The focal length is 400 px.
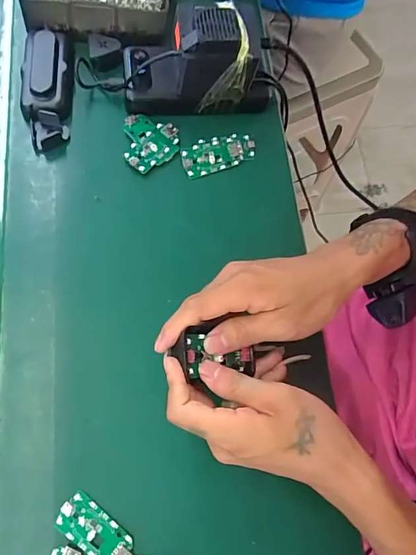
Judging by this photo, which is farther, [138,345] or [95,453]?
[138,345]

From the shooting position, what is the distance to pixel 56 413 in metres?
0.32

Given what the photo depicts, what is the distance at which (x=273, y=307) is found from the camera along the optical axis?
0.985ft

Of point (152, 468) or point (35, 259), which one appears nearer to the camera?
point (152, 468)

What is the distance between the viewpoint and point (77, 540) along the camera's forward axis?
27.9 cm

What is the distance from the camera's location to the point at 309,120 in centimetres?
87.7

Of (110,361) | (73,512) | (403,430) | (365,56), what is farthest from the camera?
(365,56)

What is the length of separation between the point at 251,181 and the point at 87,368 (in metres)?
0.26

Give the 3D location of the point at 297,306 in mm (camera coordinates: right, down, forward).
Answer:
(59, 23, 297)

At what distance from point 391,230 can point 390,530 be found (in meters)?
0.22

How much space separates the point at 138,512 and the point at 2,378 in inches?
6.30

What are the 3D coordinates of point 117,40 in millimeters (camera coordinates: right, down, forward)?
(-106, -260, 457)

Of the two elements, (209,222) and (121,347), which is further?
(209,222)

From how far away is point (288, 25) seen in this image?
2.247 feet

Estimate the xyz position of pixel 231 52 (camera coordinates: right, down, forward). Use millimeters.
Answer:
(15, -208, 406)

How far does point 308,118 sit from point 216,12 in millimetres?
506

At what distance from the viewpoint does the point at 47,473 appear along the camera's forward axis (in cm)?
29.2

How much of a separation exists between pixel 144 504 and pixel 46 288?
0.21 metres

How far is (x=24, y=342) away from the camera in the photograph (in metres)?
0.33

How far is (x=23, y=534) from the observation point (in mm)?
269

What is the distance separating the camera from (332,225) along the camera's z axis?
1.33 metres

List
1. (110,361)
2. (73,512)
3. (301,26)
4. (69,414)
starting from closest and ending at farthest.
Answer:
(73,512)
(69,414)
(110,361)
(301,26)

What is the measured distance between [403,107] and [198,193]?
4.501 feet
